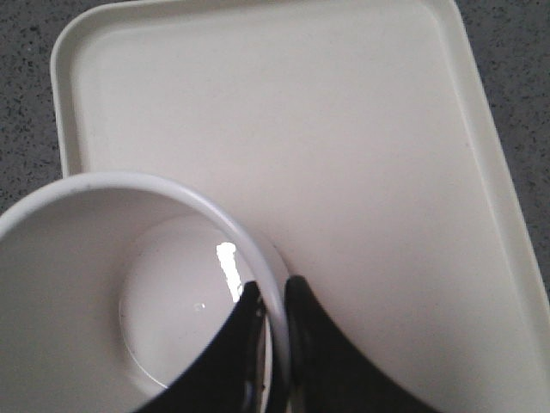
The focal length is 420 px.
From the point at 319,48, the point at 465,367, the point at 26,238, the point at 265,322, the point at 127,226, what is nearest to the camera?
the point at 265,322

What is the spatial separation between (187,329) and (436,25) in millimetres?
210

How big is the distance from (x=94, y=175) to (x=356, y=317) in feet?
0.487

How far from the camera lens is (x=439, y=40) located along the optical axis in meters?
0.242

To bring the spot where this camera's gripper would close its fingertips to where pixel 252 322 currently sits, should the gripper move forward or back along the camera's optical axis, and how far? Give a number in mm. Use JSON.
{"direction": "back", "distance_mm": 27}

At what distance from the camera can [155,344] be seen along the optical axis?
0.562 feet

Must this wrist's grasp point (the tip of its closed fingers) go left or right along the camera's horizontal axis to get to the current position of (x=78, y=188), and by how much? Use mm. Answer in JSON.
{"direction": "left", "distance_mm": 55}

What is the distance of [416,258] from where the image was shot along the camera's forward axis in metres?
0.220

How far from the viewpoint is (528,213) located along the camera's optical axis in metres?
0.231

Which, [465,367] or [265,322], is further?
[465,367]

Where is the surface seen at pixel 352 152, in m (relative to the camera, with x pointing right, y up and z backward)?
(0.043, 0.023, -0.227)

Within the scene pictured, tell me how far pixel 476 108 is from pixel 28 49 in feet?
0.791

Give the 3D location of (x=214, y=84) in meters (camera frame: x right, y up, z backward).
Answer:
(-0.031, 0.060, -0.227)

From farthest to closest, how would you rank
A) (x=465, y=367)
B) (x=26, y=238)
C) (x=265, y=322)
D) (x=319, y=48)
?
(x=319, y=48), (x=465, y=367), (x=26, y=238), (x=265, y=322)

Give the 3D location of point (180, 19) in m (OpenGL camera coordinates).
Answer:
(-0.049, 0.095, -0.228)

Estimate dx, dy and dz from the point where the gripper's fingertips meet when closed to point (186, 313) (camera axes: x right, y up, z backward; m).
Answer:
(-0.037, -0.015, -0.055)

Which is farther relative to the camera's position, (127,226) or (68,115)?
(68,115)

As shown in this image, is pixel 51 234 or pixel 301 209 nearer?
pixel 51 234

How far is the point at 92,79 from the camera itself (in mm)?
218

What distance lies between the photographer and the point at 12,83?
0.220 m

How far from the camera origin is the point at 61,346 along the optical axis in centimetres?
14.7

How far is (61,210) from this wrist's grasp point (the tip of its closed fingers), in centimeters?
7.0

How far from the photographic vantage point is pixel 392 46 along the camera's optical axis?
240mm

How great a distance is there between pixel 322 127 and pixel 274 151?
0.097 feet

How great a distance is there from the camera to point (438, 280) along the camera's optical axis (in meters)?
0.219

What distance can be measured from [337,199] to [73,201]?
136mm

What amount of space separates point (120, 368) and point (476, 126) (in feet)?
0.692
